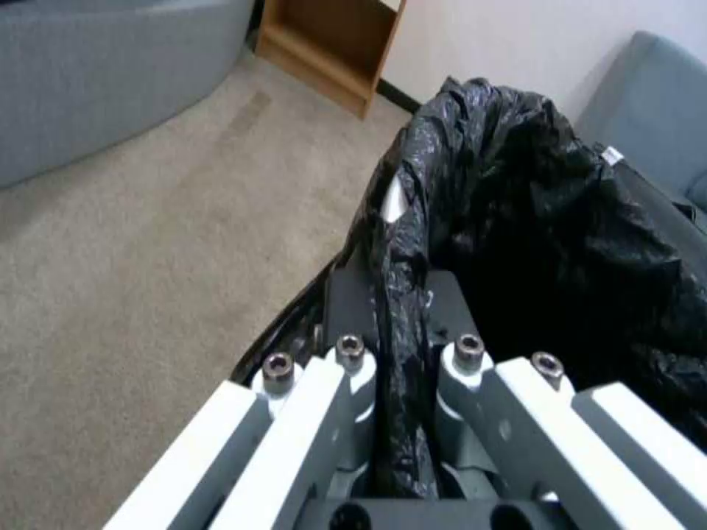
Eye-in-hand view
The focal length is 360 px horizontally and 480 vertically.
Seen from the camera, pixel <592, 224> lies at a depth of 0.196 metres.
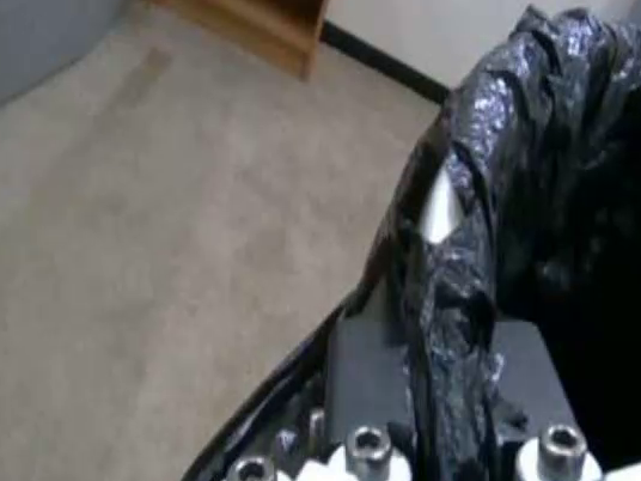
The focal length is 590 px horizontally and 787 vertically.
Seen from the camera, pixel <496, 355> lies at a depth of 0.101 metres.
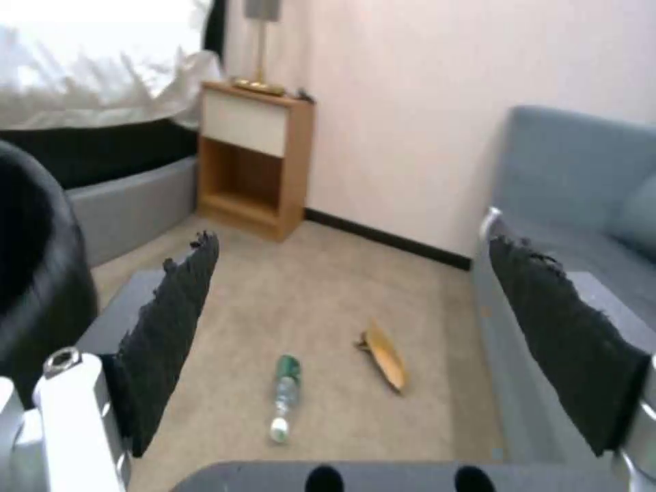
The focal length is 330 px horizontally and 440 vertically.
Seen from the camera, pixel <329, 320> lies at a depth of 1.027 metres.
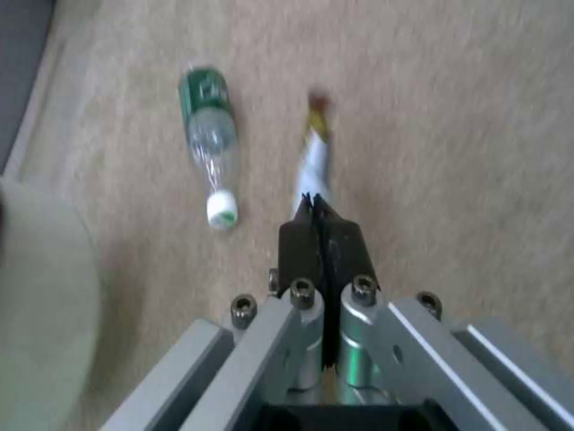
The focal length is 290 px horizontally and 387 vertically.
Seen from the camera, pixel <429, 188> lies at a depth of 0.243 metres.
